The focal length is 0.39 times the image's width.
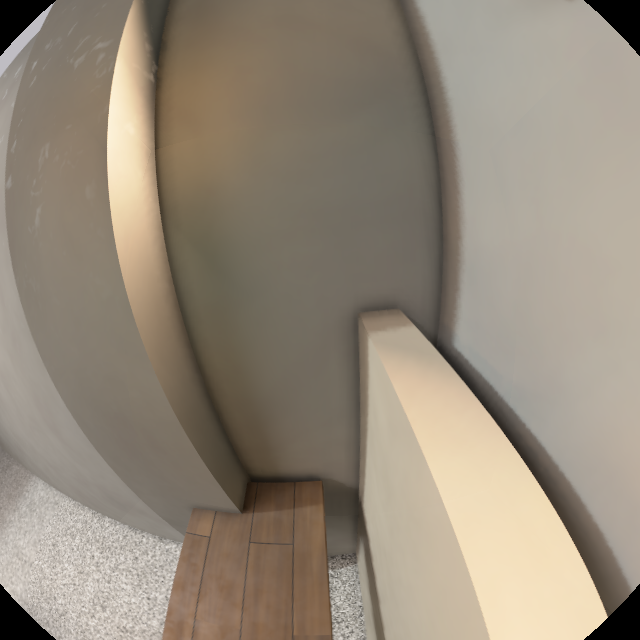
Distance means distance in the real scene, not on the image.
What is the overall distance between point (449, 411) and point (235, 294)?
1.099 ft

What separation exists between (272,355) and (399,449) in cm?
27.5

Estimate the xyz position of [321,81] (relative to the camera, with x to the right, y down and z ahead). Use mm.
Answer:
(2, -359, 254)

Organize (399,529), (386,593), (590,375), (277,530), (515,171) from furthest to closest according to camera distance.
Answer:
(277,530), (386,593), (399,529), (515,171), (590,375)

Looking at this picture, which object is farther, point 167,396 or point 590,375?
point 167,396

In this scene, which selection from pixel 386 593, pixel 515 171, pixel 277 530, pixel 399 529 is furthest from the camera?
pixel 277 530

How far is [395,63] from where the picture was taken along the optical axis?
0.236 metres

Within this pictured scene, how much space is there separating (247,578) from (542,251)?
0.707 m

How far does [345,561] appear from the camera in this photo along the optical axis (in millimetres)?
892

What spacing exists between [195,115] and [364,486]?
0.797 meters

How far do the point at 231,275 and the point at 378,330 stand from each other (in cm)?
23.5

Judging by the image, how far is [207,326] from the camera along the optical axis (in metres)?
0.398

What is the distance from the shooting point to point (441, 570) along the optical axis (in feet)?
0.293

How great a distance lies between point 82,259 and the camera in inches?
8.83

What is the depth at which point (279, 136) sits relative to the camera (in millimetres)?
290

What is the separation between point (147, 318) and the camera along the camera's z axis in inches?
11.42

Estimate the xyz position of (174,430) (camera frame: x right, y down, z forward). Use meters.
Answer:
(-0.241, 0.183, 0.337)

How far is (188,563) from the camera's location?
308 millimetres

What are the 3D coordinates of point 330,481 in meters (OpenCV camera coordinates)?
(0.029, 0.442, 0.586)

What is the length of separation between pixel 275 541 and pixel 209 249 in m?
0.603

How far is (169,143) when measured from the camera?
276 mm

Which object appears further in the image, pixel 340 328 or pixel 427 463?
pixel 340 328

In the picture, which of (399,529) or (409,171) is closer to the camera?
(399,529)
